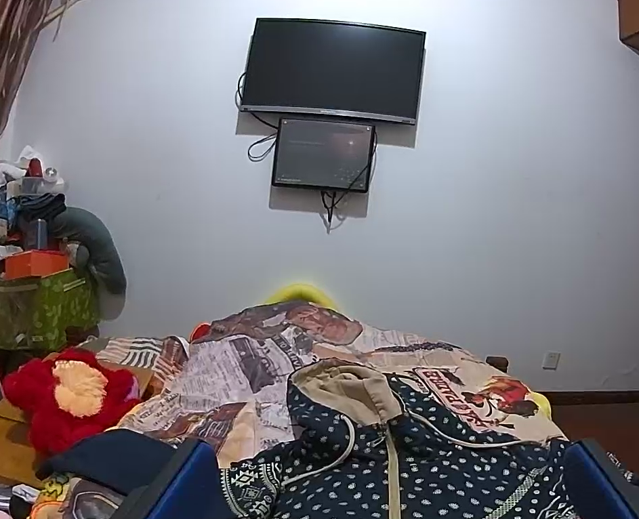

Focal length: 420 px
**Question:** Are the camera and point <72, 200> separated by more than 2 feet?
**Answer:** yes

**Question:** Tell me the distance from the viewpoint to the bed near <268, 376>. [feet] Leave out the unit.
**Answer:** 2.8

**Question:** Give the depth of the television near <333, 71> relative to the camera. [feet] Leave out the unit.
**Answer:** 5.4

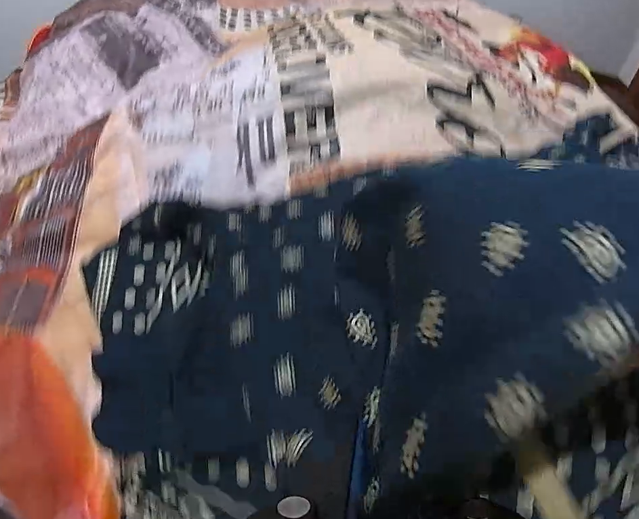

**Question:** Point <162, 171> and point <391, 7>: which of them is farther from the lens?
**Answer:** point <391, 7>

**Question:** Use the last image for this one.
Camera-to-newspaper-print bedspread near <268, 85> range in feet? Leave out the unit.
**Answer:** 1.1

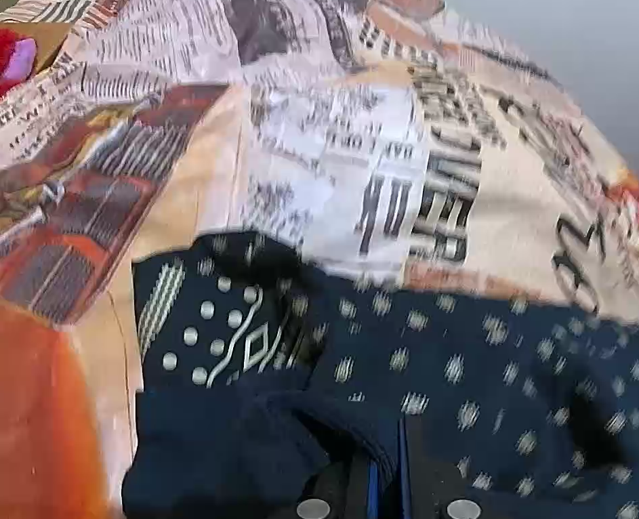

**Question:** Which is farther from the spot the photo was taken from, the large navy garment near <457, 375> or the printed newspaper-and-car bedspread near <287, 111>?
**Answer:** printed newspaper-and-car bedspread

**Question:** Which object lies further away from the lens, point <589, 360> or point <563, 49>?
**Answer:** point <563, 49>

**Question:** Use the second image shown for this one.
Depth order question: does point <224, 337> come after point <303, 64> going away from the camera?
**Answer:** no

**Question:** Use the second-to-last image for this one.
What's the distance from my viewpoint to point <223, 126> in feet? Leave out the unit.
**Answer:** 1.1

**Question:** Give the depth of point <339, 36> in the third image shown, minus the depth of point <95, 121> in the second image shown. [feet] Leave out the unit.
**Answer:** 0.3

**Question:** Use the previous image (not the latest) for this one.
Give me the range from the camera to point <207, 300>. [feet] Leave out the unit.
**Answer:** 0.8

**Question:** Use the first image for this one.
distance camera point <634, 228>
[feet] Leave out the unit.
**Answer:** 5.7

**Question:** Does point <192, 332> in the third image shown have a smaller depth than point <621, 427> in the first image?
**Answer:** yes

